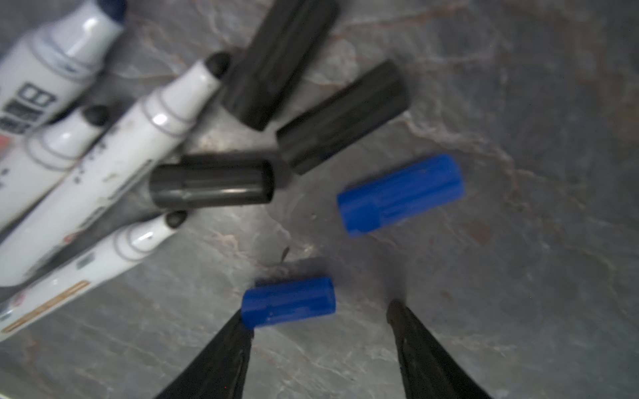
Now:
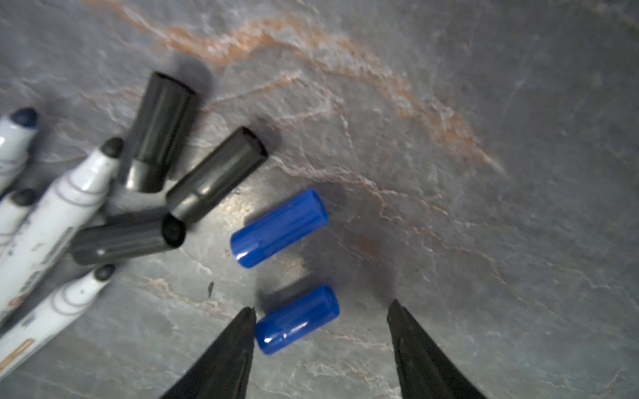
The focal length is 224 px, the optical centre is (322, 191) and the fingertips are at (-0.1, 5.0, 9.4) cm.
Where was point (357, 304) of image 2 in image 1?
[443, 293]
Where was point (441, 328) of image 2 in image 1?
[524, 330]
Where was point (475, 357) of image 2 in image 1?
[549, 364]
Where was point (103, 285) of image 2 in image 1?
[172, 233]
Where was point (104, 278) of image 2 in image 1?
[175, 226]
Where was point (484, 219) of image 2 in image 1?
[623, 221]
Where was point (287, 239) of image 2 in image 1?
[410, 209]
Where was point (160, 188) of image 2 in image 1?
[263, 128]
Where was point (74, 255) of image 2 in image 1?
[151, 194]
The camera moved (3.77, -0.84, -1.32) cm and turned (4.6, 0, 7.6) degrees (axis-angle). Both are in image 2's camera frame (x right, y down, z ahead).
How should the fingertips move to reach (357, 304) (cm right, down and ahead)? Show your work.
Same point in image 1: (443, 293)
Lens distortion: small
Corrected for the turn = (443, 293) rotated by (-4.6, 0, -7.6) degrees = (462, 298)
Parallax in x = 462 − 357 = 105 px
Pixels from centre = 462 − 322 = 140 px
Depth = (focal length × move right − pixels from centre × move ahead) ÷ parallax = (224 × 3.77 − 140 × (-1.32)) ÷ 105 = (844.48 − (-184.8)) ÷ 105 = 1029.28 ÷ 105 = 9.8 cm
Right of the camera ≈ 1.5 cm
Down from the camera ≈ 4.6 cm
Offset = (right, down, depth) − fingertips = (1.5, 4.6, 9.8) − (-0.1, 5.0, 9.4) = (1.6, -0.4, 0.4) cm
Would closing now pinch that exact spot? maybe
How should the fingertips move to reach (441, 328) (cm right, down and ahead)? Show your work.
Same point in image 1: (524, 330)
Lens distortion: small
Corrected for the turn = (524, 330) rotated by (-4.6, 0, -7.6) degrees = (553, 326)
Parallax in x = 553 − 441 = 112 px
Pixels from centre = 553 − 322 = 231 px
Depth = (focal length × move right − pixels from centre × move ahead) ÷ parallax = (224 × 3.77 − 231 × (-1.32)) ÷ 112 = (844.48 − (-304.92)) ÷ 112 = 1149.4 ÷ 112 = 10.3 cm
Right of the camera ≈ 5.4 cm
Down from the camera ≈ 5.9 cm
Offset = (right, down, depth) − fingertips = (5.4, 5.9, 10.3) − (-0.1, 5.0, 9.4) = (5.5, 0.9, 0.9) cm
Would closing now pinch that exact spot? no
